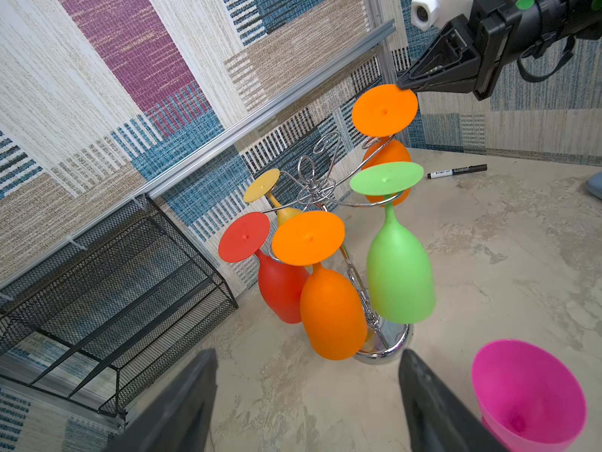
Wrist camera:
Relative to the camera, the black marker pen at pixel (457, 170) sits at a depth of 70 cm.
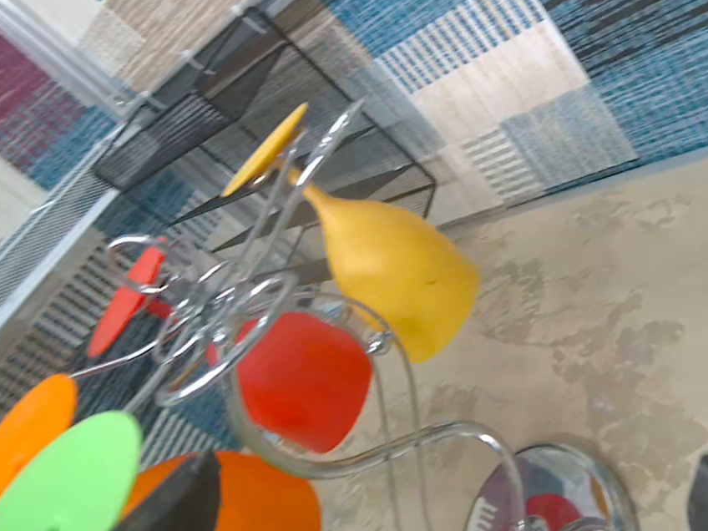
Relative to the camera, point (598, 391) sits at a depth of 48 cm.
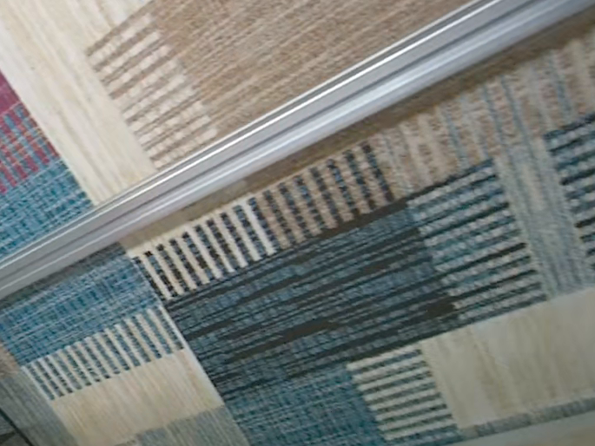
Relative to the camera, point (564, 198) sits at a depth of 58 cm.
